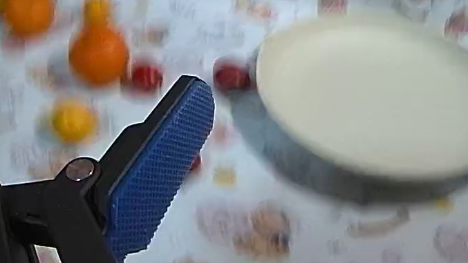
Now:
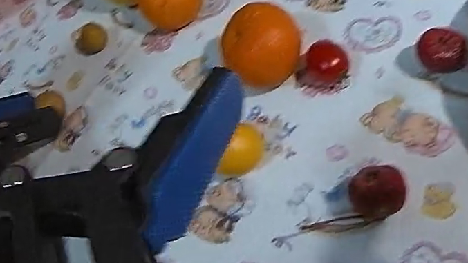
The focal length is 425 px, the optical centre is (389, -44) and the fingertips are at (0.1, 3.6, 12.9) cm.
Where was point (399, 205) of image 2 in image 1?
[196, 178]
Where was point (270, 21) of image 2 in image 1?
[111, 41]
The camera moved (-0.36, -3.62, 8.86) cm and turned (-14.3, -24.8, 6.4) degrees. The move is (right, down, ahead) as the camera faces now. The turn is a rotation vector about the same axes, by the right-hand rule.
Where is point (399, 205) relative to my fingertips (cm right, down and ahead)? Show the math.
In image 1: (196, 178)
Lens distortion: too large to triangulate
Estimated depth ≈ 16.0 cm
Right of the camera ≈ 0.4 cm
Down from the camera ≈ 10.7 cm
From the fingertips = (right, down, depth) - fingertips = (0.4, 10.7, 16.0) - (0.1, 3.6, 12.9) = (0.3, 7.1, 3.1) cm
Would the fingertips close on that exact spot? no
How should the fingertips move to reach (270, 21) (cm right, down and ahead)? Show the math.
In image 1: (111, 41)
Lens distortion: too large to triangulate
Estimated depth ≈ 22.2 cm
Right of the camera ≈ -6.5 cm
Down from the camera ≈ 3.5 cm
From the fingertips = (right, down, depth) - fingertips = (-6.5, 3.5, 22.2) - (0.1, 3.6, 12.9) = (-6.6, -0.1, 9.3) cm
Would the fingertips close on that exact spot? no
